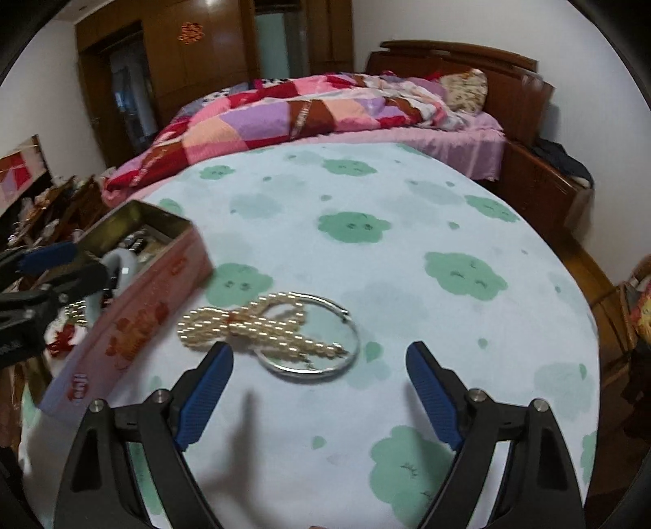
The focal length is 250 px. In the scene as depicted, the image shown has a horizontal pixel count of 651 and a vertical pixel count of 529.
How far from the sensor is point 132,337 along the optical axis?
0.454ft

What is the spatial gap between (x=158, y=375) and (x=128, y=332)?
0.121ft

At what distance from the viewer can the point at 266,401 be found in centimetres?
12.7

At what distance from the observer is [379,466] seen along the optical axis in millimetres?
96

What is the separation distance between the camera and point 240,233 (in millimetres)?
228

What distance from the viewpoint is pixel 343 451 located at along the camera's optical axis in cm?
10.4

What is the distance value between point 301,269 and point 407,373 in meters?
0.108

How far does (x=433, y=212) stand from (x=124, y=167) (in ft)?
3.416

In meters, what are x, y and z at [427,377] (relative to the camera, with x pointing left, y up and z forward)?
(-0.044, -0.040, 0.088)

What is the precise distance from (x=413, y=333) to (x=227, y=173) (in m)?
0.313

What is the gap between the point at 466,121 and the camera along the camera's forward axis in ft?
3.194

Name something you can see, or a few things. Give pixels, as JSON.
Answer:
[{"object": "thin silver bangle", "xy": [350, 353]}]

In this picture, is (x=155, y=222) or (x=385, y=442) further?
(x=155, y=222)

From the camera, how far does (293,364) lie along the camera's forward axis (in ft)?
0.459

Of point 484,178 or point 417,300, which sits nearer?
point 417,300

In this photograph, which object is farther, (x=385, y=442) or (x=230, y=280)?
(x=230, y=280)

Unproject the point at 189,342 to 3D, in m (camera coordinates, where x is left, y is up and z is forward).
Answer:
(0.087, -0.044, 0.149)

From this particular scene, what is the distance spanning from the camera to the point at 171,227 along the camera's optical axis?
203mm
